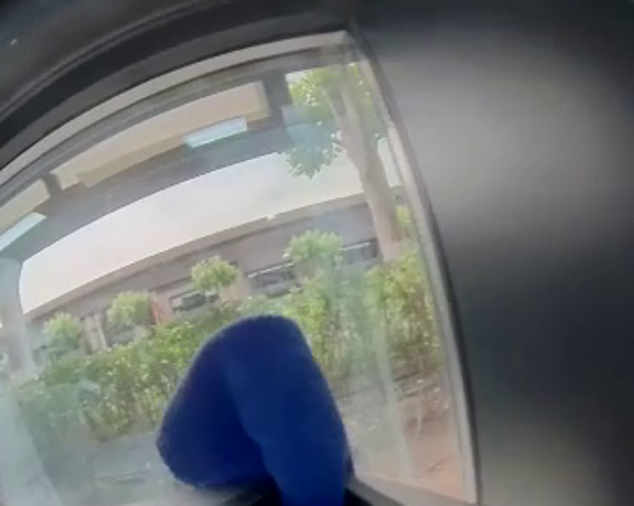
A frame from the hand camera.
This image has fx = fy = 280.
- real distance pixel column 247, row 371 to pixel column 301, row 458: 4 centimetres
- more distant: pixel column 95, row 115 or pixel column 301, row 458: pixel column 95, row 115
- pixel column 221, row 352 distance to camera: 10 centimetres
